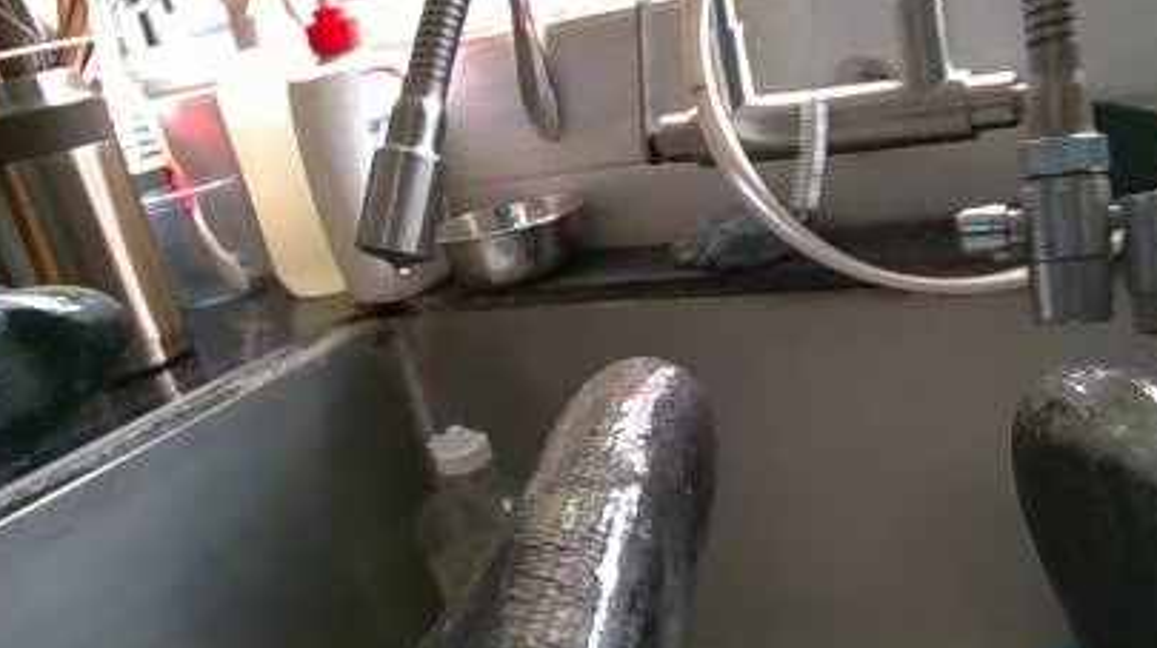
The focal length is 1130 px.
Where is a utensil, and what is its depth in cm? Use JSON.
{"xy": [504, 244], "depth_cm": 60.1}
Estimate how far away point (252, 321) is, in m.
0.659
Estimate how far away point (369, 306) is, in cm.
64.7
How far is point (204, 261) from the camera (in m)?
0.729
